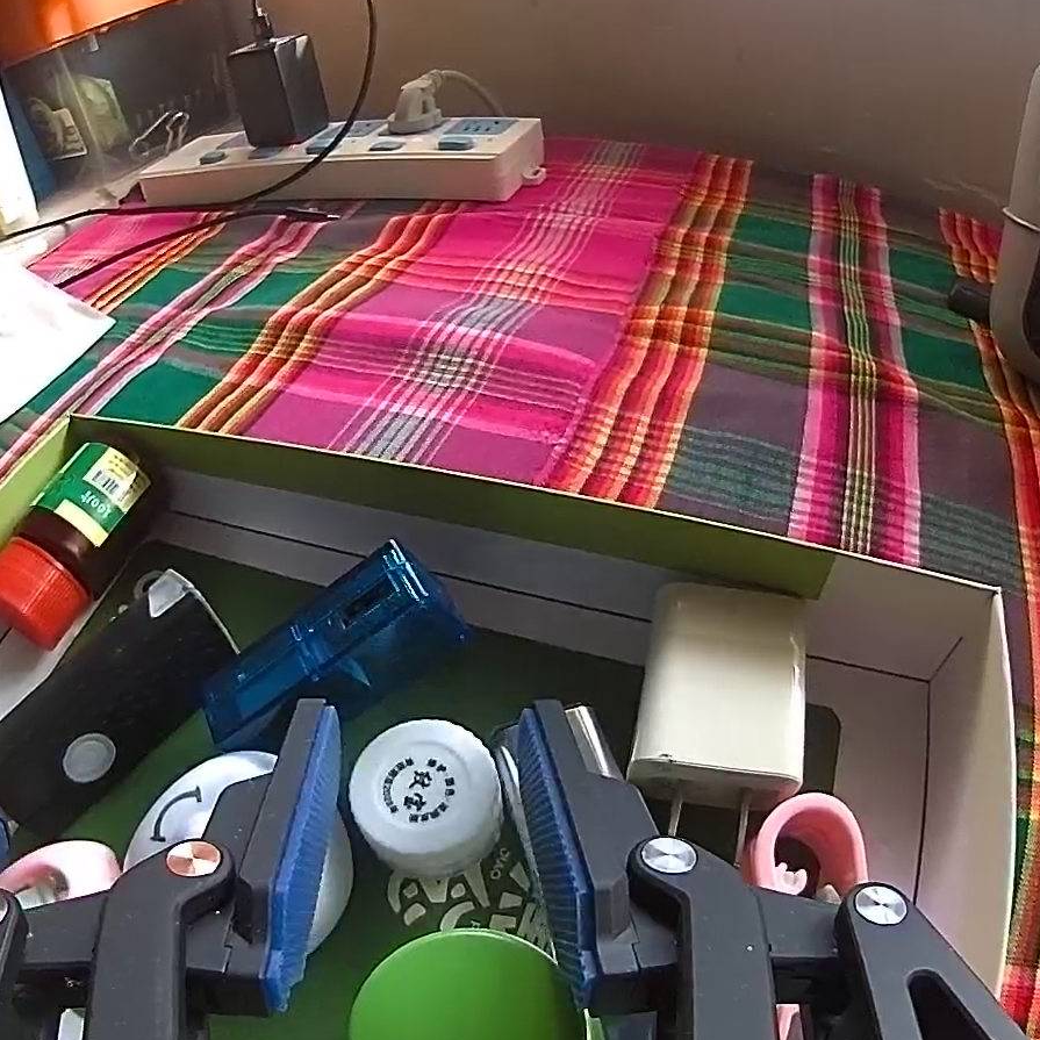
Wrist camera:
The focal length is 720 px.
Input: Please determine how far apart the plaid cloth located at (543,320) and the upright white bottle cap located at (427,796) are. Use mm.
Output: Approx. 182 mm.
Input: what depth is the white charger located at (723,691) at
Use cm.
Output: Approx. 12.1 cm.
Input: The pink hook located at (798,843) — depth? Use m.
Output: Approx. 0.109 m.
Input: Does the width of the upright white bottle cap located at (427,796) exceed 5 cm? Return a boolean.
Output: False
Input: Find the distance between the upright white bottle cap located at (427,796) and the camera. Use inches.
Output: Approx. 4.7 in.
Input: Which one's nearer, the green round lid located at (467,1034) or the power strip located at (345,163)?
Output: The green round lid.
